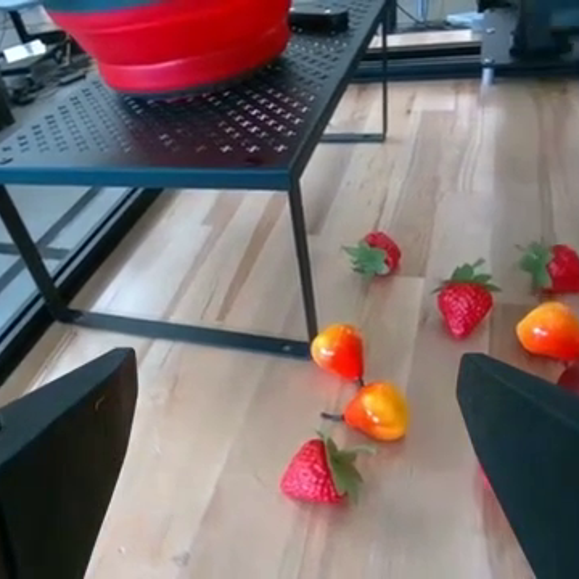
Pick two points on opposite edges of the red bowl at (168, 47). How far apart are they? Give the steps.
True span ≈ 13.5 cm
Edge pixels: (82, 47), (285, 47)
Span in pixels = 285 − 82 = 203 px
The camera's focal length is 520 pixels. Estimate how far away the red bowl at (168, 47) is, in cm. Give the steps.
Distance = focal length × true span ÷ span in pixels = 520 × 13.5 ÷ 203 = 34.6 cm
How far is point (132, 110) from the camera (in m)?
0.36
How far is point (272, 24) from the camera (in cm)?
33.8
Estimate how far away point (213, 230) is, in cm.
47.4
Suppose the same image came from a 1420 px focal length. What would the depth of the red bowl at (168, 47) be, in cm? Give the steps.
Distance = focal length × true span ÷ span in pixels = 1420 × 13.5 ÷ 203 = 94.4 cm
